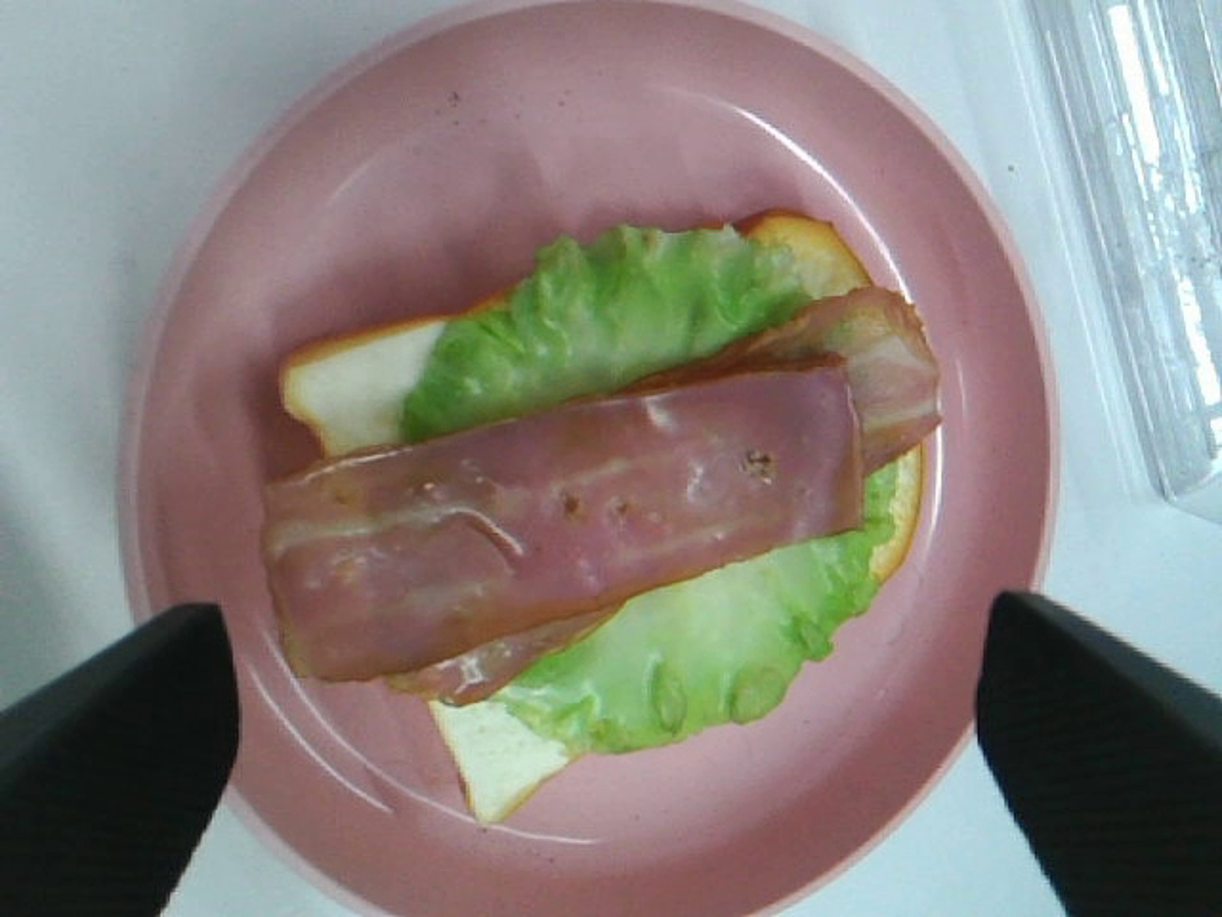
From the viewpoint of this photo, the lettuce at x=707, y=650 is 21.1cm away.
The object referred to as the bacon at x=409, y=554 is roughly 12.5cm long.
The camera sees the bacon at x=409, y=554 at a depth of 18.3cm.
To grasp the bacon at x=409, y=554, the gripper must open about 4.3cm.
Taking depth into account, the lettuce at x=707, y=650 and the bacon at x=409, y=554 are 7.2cm apart.
